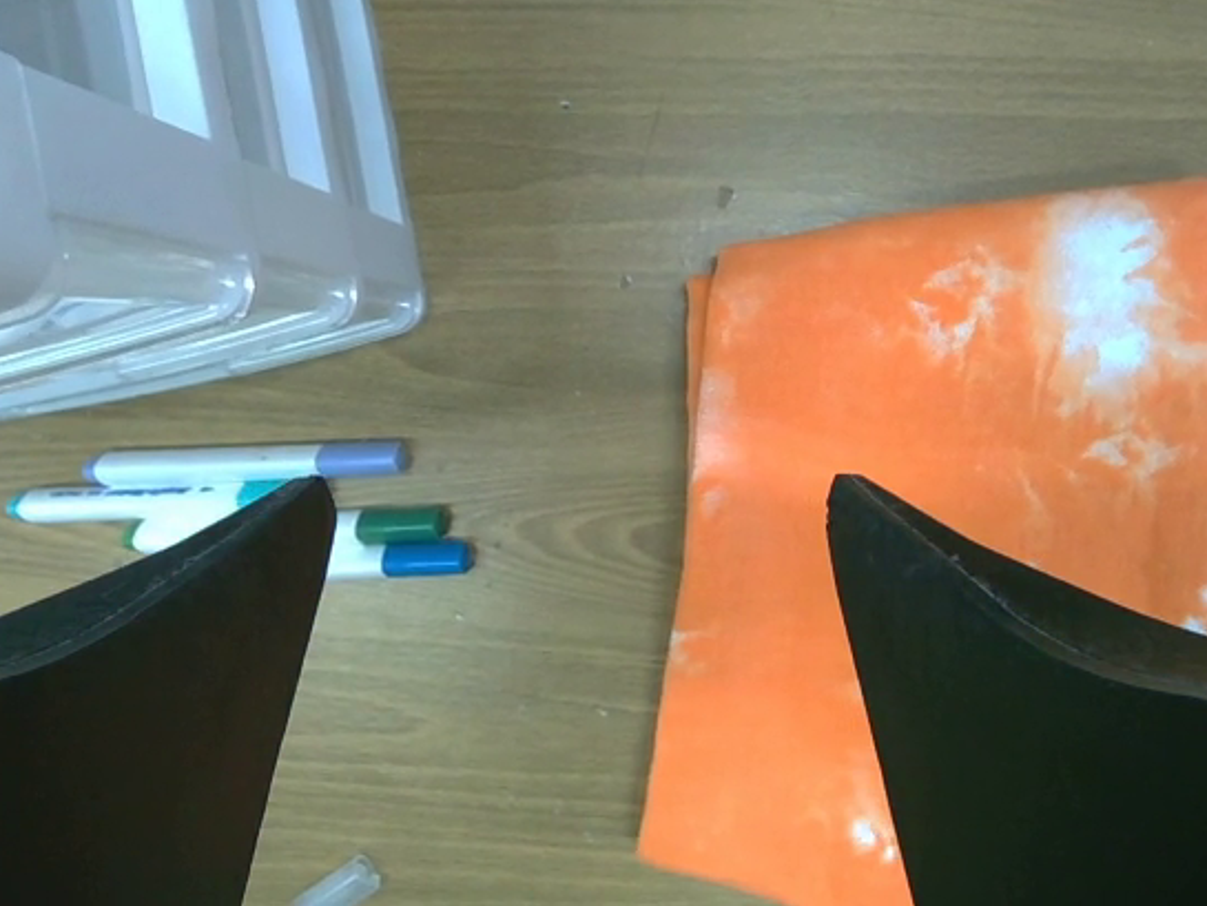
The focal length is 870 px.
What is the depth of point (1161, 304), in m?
0.27
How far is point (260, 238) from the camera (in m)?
0.20
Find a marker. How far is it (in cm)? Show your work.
Position in the image: (346, 459)
Endpoints: (84, 470), (405, 456)
Apparent size = √((405 − 84)² + (470 − 456)²) = 321 px
Real size ≈ 12.4 cm
Depth = focal length × real size ÷ apparent size = 870 × 12.4 ÷ 321 = 33.6 cm
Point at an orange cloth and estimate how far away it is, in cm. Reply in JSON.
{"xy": [1019, 364], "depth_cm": 27.4}
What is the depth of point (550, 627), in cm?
32.6
